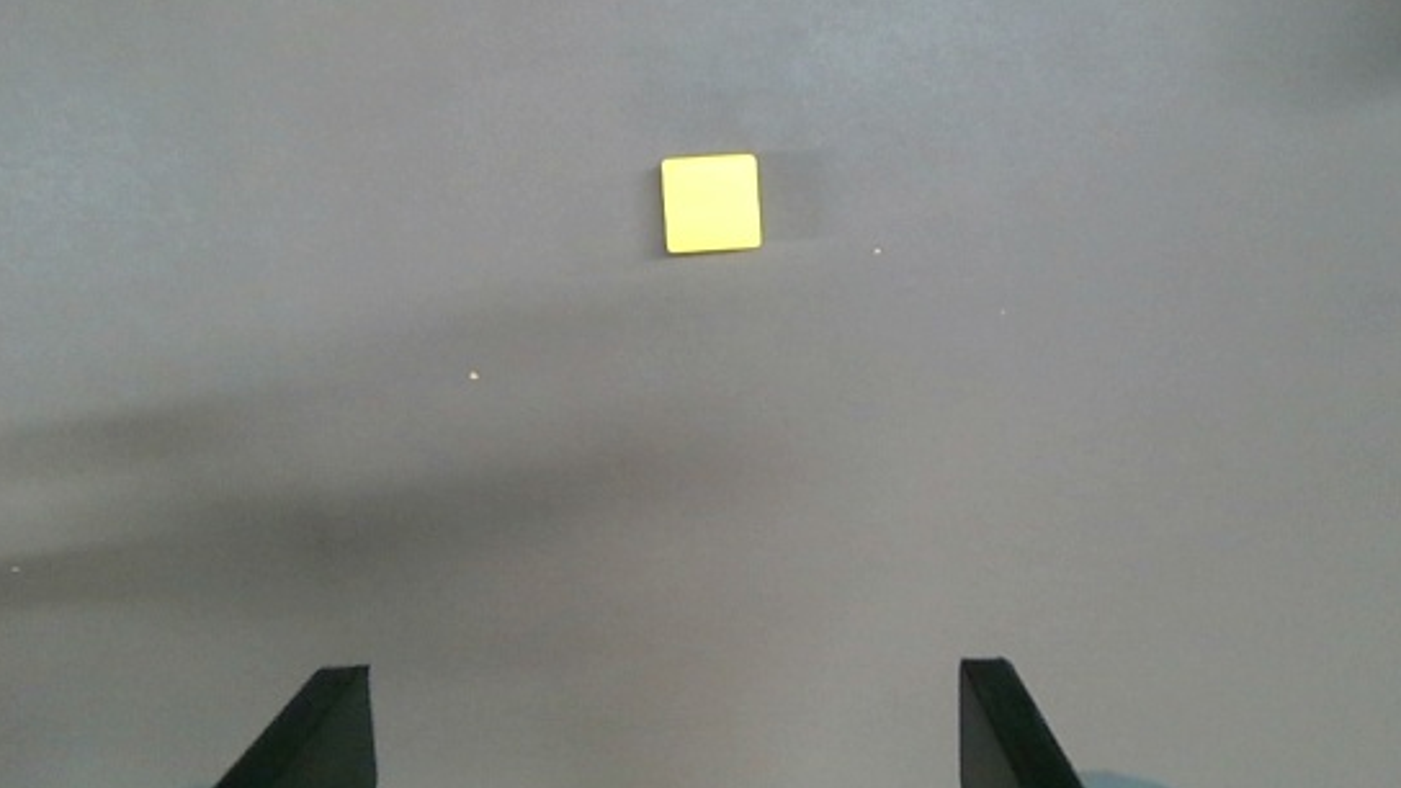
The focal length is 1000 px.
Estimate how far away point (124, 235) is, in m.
0.573
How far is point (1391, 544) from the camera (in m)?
0.600
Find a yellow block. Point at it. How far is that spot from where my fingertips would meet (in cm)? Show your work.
Where the fingertips would meet: pixel (667, 681), depth ≈ 16.4 cm
Yellow block: pixel (712, 191), depth ≈ 52.4 cm
Ahead = object depth - fingertip depth = 52.4 - 16.4 = 36.0 cm
Right of the fingertips ≈ 0.0 cm
Down from the fingertips ≈ -12.6 cm
Total distance = sqrt(ahead^2 + right^2 + down^2) = sqrt(36.0^2 + 0.0^2 + (-12.6)^2) = 38.1 cm
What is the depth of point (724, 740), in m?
0.626
